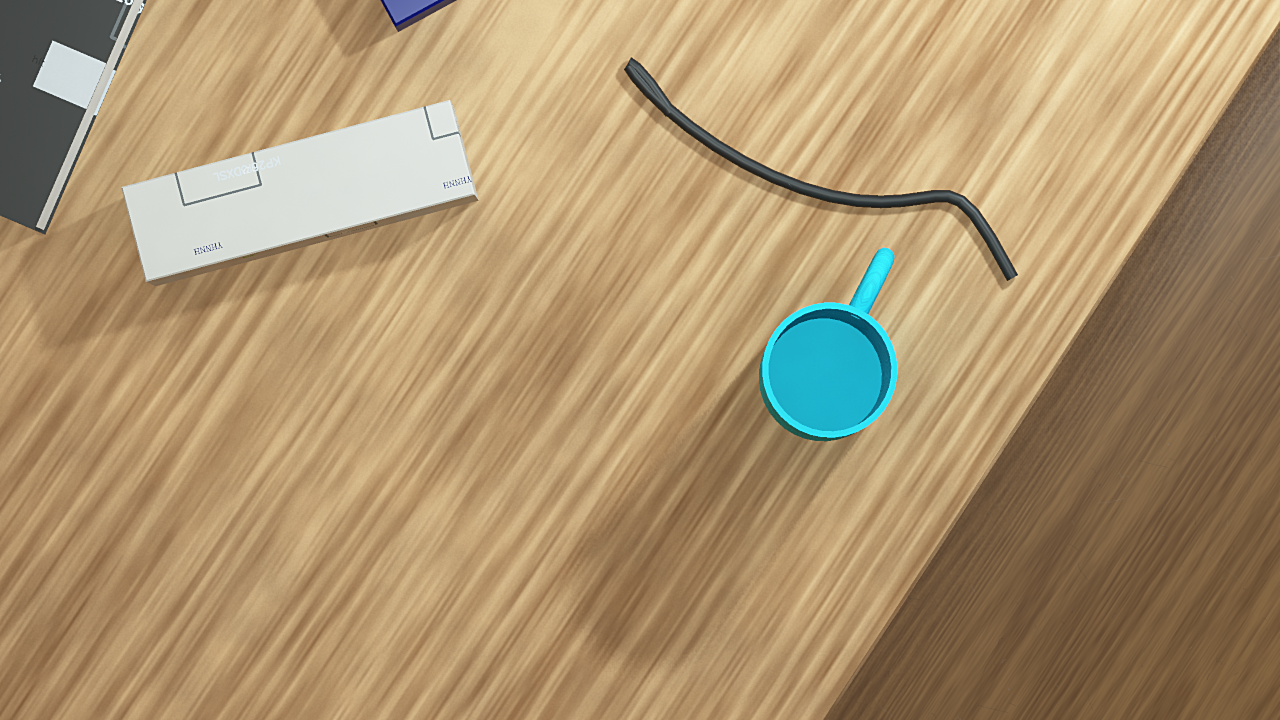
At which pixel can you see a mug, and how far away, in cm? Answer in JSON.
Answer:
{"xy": [831, 364], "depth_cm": 188.5}

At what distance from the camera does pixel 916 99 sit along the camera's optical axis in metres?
1.894

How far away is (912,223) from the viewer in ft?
6.205

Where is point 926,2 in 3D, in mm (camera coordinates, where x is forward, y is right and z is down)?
(1896, 148, -184)

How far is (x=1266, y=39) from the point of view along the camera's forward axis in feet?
6.211

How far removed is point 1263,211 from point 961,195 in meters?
0.749

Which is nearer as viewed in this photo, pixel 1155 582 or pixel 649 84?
pixel 649 84

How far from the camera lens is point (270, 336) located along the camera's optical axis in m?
1.893

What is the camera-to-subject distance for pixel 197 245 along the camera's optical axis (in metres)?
1.859

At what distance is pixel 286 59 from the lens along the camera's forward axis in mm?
1899

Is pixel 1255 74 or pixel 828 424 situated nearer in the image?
pixel 828 424

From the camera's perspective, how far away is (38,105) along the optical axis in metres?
1.868

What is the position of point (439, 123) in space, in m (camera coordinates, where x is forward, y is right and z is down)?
(1.860, -0.101, -0.120)

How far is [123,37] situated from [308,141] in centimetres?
11.6

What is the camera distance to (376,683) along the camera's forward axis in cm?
188.5

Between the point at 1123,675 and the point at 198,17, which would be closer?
the point at 198,17

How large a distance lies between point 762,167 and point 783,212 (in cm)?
2.6

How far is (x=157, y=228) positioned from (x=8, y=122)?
3.71 inches
